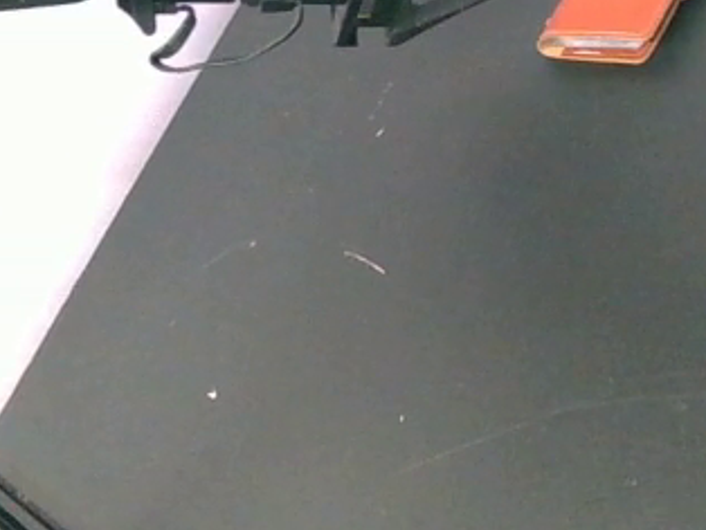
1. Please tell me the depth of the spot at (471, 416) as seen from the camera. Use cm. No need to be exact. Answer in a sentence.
It's 42 centimeters away.
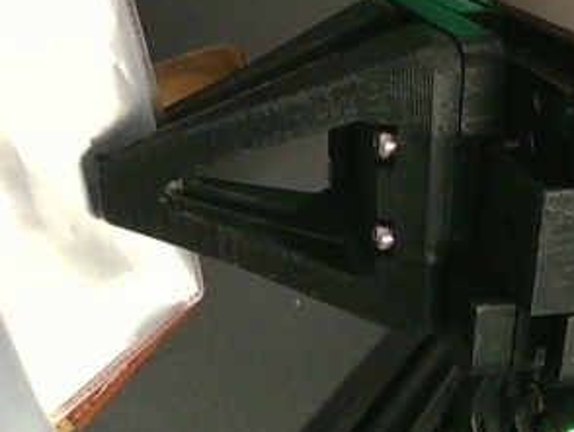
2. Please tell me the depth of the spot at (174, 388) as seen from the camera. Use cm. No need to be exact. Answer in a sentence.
It's 20 centimeters away.
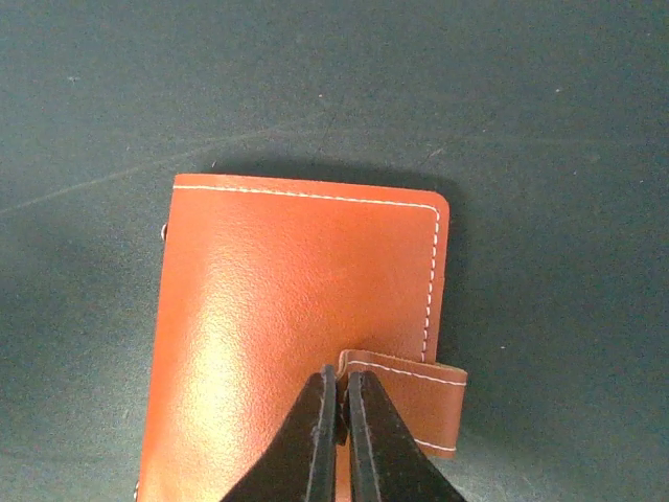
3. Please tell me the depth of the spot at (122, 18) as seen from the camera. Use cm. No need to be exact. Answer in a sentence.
It's 13 centimeters away.
